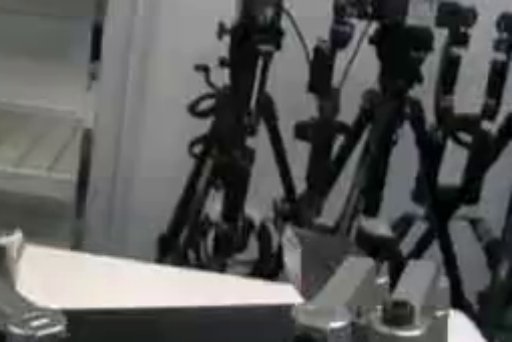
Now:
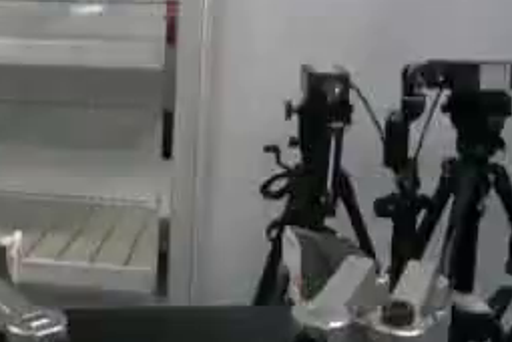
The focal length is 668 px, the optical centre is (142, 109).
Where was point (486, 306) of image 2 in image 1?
[389, 230]
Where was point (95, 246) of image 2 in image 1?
[18, 152]
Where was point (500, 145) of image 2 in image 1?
[419, 81]
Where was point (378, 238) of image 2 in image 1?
[295, 160]
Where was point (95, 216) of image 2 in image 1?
[20, 123]
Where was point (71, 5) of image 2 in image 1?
out of view
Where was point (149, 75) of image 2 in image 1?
out of view
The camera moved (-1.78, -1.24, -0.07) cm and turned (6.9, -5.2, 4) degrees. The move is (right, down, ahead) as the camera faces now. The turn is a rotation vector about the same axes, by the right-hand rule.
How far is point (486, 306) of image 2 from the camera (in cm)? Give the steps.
Same point in image 1: (389, 230)
Lens distortion: small
With the camera's turn undone = (389, 230) rotated by (-6.9, 5.2, -4) degrees = (480, 301)
Disparity in x = 480 - 486 = -6 px, too small to triangulate
Depth ≈ 118.8 cm
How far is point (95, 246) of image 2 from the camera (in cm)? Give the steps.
Same point in image 1: (18, 152)
Lens distortion: small
With the camera's turn undone = (18, 152) rotated by (-6.9, 5.2, -4) degrees = (85, 239)
Disparity in x = 85 - 95 = -10 px
Pixels from centre = 85 - 142 = -57 px
Depth = (focal length * move right - pixels from centre * move ahead) / disparity = (668 * (-1.78) - (-57) * (-0.07)) / (-10) = (-1189.04 - 3.99) / (-10) = -1193.03 / (-10) = 119.3 cm
